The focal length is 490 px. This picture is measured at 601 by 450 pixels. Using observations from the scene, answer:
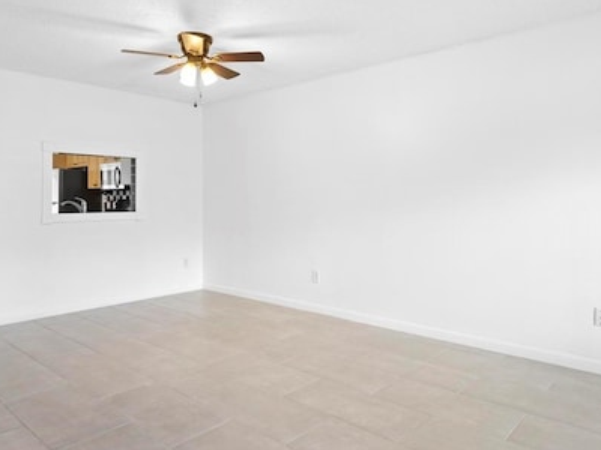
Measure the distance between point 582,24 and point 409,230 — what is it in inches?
79.8

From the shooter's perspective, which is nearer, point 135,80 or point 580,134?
point 580,134

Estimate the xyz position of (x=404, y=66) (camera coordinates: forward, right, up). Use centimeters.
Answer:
(440, 94, 143)

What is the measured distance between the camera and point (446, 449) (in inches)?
97.0

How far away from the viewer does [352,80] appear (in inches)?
189

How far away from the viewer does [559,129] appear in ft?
11.7

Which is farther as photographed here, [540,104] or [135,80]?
[135,80]

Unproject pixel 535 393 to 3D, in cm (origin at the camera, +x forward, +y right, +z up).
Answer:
(315, 149, -107)

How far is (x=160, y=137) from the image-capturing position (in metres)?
5.95

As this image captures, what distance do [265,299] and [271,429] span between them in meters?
3.12

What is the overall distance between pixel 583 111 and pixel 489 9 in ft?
3.24

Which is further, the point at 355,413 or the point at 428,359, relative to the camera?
the point at 428,359

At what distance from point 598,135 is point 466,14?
124cm

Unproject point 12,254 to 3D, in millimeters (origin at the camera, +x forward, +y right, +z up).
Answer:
(4701, -2842, -289)

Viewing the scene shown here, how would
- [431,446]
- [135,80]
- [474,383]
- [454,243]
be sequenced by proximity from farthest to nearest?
1. [135,80]
2. [454,243]
3. [474,383]
4. [431,446]

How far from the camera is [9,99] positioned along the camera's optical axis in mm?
4631

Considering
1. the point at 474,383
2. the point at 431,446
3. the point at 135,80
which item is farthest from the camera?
the point at 135,80

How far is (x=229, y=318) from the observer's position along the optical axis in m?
4.98

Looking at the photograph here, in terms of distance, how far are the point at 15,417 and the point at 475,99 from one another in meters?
3.92

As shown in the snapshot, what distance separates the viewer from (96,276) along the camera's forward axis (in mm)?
5423

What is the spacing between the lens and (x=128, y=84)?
17.2 ft

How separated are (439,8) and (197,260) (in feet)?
14.4

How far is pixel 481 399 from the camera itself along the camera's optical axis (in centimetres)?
306
